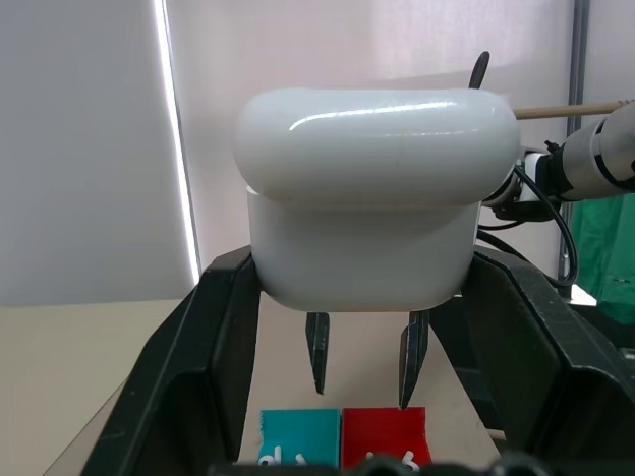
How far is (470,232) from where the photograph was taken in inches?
3.32

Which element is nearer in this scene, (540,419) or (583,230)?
(540,419)

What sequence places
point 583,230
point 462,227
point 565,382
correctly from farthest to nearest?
point 583,230 → point 462,227 → point 565,382

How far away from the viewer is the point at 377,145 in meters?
0.067

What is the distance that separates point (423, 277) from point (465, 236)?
0.49 inches

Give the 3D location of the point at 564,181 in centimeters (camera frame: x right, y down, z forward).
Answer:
(22.2, -5.1, 35.4)

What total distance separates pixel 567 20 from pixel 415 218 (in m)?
1.175

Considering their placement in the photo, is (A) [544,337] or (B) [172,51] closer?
(A) [544,337]

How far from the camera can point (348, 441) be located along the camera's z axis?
1.093ft

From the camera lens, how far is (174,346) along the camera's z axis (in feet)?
0.207

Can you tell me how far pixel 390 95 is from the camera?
0.232 feet

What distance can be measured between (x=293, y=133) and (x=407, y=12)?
1.096 metres

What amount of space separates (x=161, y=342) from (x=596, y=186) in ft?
1.231

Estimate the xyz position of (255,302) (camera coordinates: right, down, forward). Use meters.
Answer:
(-0.014, 0.015, 0.093)

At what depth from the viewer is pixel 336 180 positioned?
0.070 m

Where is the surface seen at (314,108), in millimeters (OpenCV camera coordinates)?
(0, -23, 69)

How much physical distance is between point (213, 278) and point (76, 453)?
0.383 m

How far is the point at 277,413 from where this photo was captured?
34.5 centimetres

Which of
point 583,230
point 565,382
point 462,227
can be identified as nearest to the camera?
point 565,382

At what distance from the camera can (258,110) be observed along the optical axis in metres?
0.071

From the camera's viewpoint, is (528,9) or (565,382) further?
(528,9)

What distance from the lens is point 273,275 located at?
0.090 metres

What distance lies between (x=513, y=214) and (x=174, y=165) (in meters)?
0.909
